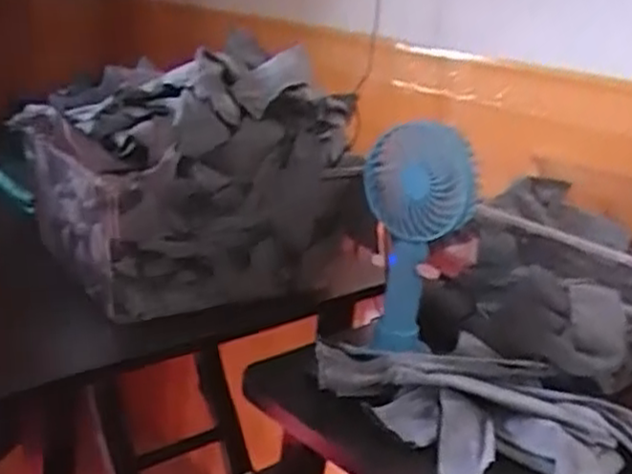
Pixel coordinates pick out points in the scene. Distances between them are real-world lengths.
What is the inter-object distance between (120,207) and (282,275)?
202mm

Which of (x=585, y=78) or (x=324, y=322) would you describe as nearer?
(x=324, y=322)

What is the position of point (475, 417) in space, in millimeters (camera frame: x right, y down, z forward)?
(124, 140, 579)

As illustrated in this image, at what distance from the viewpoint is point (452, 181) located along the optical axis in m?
0.632

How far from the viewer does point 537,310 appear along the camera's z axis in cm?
72.1

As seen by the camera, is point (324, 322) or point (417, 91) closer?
point (324, 322)

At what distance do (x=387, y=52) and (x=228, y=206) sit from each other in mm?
458

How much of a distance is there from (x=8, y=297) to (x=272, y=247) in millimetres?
326

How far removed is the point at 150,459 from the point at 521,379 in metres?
0.391

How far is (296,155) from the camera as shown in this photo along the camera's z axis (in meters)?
0.702

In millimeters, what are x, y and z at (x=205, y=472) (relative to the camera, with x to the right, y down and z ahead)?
(-128, 272, 856)

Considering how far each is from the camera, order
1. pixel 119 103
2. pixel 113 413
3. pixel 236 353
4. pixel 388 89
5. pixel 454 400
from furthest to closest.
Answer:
pixel 388 89, pixel 113 413, pixel 236 353, pixel 119 103, pixel 454 400

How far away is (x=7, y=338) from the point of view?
854mm

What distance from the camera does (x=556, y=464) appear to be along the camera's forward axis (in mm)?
531

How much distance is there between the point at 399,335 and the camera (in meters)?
0.677

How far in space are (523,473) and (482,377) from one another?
93mm

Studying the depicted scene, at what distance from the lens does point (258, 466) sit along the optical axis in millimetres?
883

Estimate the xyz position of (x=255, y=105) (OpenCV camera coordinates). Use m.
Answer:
(-0.057, -0.124, 0.699)

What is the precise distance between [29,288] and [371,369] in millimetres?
422

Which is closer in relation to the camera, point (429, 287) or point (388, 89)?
point (429, 287)

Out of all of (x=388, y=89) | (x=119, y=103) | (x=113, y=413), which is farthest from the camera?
(x=388, y=89)

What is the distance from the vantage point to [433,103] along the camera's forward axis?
104.0 centimetres

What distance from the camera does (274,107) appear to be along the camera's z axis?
28.33 inches
